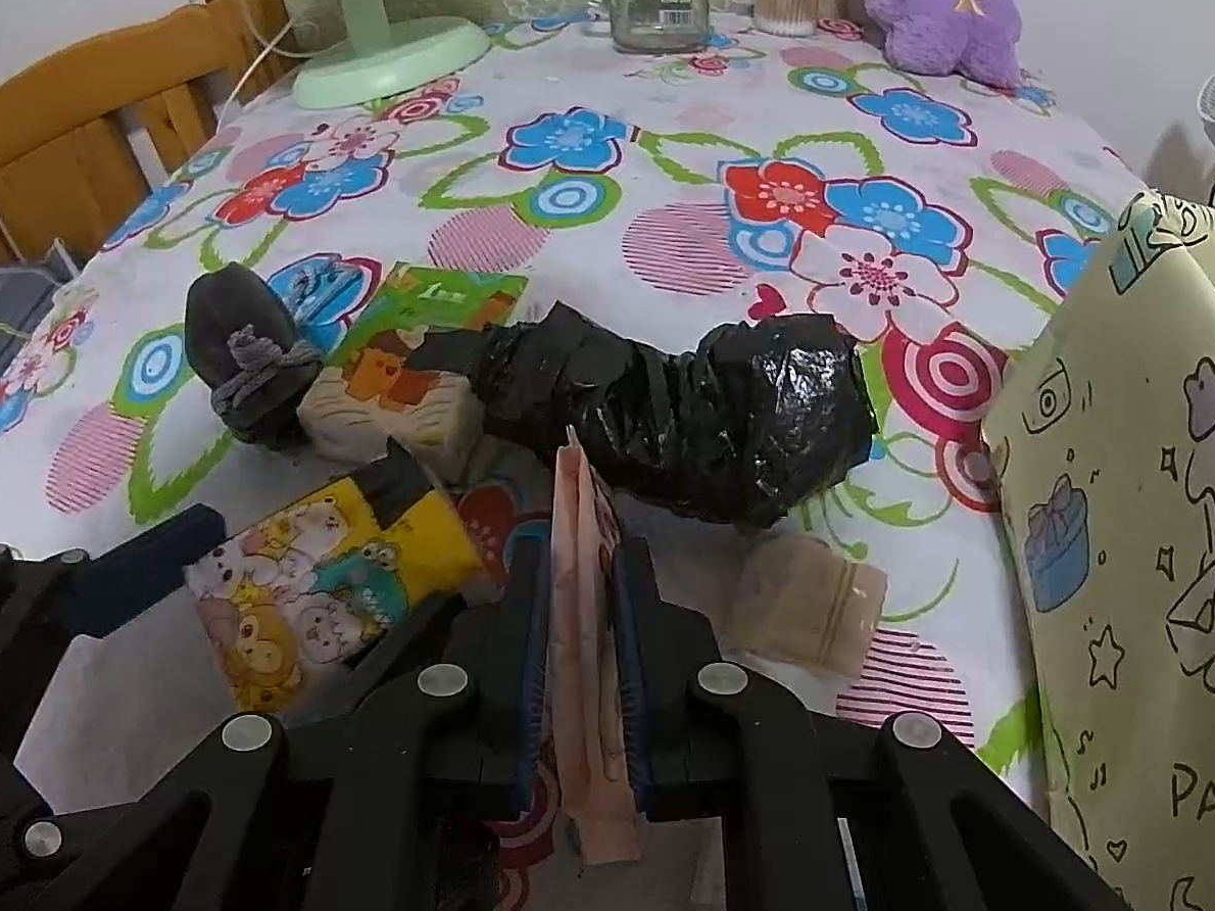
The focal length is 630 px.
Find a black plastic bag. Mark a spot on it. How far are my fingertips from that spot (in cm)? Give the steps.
Where the fingertips would meet: pixel (582, 574), depth ≈ 12.9 cm
Black plastic bag: pixel (732, 430), depth ≈ 15.1 cm
Forward = object depth − fingertip depth = 15.1 − 12.9 = 2.2 cm
Right of the fingertips ≈ 3.7 cm
Down from the fingertips ≈ -2.9 cm
Total distance = √(forward² + right² + down²) = √(2.2² + 3.7² + (-2.9)²) = 5.2 cm
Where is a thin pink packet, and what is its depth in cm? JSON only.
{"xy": [584, 698], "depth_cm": 10.8}
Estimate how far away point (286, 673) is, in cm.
12.2
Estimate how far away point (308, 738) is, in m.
0.07
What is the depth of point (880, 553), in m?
0.15
